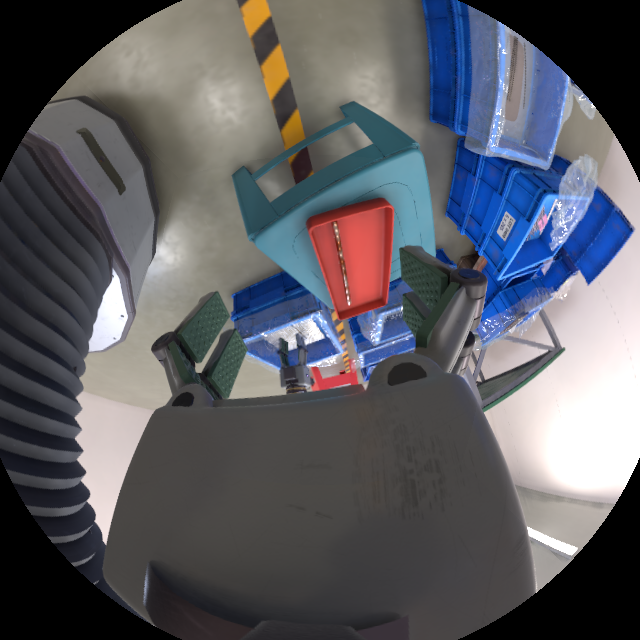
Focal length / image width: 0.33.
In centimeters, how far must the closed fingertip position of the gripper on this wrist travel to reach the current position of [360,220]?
18.4

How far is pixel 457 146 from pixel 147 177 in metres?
0.729

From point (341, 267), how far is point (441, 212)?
54.5cm

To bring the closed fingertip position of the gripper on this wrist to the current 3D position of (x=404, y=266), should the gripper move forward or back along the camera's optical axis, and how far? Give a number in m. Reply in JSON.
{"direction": "back", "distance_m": 0.020}

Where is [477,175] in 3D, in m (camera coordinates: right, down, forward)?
(0.406, -0.373, 0.340)

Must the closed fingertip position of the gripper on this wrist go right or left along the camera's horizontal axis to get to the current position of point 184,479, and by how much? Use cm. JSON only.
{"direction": "left", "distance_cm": 2.1}

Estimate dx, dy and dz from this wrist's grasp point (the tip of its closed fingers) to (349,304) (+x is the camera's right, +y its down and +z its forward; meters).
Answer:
(0.063, -0.021, 0.287)

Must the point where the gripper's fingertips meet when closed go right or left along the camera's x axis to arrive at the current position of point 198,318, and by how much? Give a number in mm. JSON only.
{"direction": "left", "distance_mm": 61}

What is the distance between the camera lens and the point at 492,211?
35.7cm

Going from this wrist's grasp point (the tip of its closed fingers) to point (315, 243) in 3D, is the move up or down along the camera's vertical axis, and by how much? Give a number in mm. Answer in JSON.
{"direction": "up", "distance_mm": 93}

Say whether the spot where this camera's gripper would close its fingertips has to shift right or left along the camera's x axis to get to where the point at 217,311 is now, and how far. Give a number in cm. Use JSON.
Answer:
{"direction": "left", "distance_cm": 5.9}

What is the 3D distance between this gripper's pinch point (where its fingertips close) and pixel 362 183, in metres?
0.178

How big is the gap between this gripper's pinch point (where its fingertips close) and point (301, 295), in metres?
0.482

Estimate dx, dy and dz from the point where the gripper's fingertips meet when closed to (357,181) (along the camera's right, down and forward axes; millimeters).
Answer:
(48, -151, 75)

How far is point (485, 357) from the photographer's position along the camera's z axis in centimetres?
262.6

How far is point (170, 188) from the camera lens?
32.0 centimetres

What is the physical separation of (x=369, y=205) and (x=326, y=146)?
27.8 cm

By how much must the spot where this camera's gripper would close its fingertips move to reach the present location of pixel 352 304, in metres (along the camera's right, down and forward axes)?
(0.073, -0.023, 0.309)

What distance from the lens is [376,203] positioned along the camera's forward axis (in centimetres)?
21.9

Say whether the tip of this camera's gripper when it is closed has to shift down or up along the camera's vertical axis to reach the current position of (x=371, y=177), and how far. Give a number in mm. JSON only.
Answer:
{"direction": "up", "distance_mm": 157}
